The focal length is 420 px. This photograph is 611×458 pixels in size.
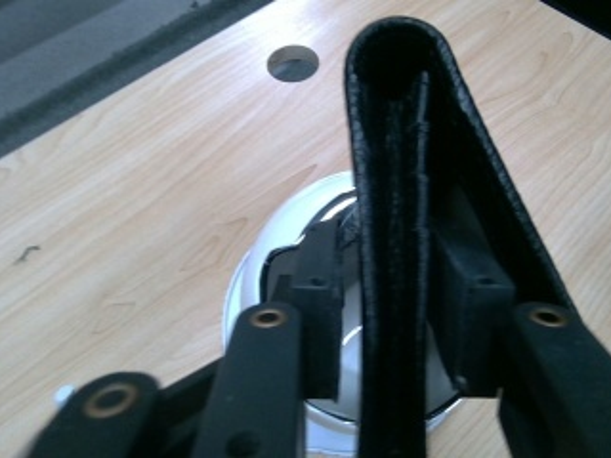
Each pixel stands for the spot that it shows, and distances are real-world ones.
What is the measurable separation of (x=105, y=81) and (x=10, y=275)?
1.108 m

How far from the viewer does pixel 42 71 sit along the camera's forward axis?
4.238 feet

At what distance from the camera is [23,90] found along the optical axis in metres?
1.261

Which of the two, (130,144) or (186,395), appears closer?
(186,395)

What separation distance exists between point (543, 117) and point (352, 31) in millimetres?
199

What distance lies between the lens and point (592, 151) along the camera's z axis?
1.064 feet

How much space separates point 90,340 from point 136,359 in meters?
0.036

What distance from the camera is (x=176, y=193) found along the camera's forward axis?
339mm

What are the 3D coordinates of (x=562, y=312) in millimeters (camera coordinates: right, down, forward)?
(45, 14, 68)

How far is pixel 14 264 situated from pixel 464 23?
448 millimetres

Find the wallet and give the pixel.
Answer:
[405, 237]

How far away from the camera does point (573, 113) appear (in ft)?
1.126

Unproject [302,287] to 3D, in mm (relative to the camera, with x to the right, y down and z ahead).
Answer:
(0, 11, 79)

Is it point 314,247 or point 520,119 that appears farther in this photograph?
point 520,119

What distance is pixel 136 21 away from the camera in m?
1.369

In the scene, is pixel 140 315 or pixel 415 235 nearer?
pixel 415 235

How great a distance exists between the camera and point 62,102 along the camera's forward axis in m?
1.231

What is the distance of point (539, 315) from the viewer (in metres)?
0.068
